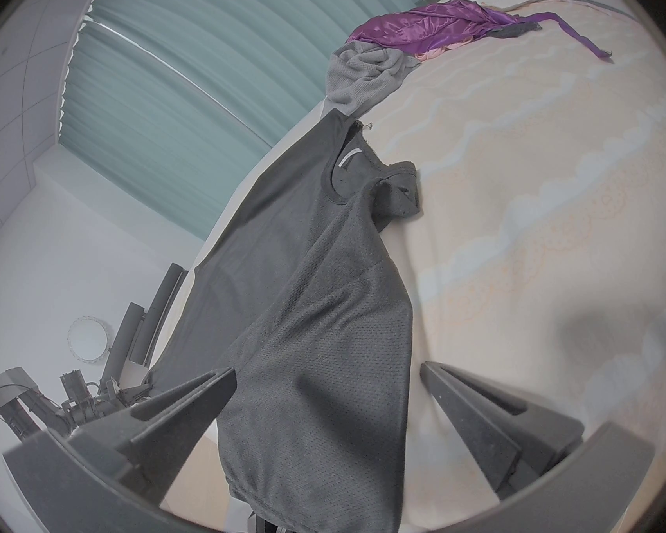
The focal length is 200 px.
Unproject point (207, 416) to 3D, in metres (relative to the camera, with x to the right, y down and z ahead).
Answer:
(-0.050, 0.060, 0.061)

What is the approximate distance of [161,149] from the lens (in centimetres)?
139.5

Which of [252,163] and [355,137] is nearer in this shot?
[355,137]

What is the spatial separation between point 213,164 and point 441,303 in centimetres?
215.3

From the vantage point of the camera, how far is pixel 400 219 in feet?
0.428

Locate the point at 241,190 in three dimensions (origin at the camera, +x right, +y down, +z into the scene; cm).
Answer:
(-51.0, -42.8, 103.3)

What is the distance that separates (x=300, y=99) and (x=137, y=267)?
236.1 cm

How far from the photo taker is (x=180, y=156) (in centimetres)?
149.9

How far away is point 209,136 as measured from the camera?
54.64 inches

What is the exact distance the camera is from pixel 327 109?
1.139ft

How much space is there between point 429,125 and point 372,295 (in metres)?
0.170

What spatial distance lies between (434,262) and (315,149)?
0.273 metres

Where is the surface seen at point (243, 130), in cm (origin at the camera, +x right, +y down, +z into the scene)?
(-71.9, -111.6, 137.6)

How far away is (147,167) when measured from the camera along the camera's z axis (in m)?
1.502

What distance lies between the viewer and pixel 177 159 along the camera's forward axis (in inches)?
59.73

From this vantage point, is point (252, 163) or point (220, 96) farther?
point (252, 163)

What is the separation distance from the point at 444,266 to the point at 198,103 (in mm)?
2006

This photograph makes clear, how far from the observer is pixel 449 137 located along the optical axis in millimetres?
132

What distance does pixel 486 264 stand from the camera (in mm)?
79

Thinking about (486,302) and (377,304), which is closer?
(486,302)

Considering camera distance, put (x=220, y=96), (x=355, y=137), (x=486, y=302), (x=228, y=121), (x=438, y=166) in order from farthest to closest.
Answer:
(x=228, y=121), (x=220, y=96), (x=355, y=137), (x=438, y=166), (x=486, y=302)

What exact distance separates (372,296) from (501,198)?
0.087 metres

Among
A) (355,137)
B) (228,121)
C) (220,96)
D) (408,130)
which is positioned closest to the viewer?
(408,130)
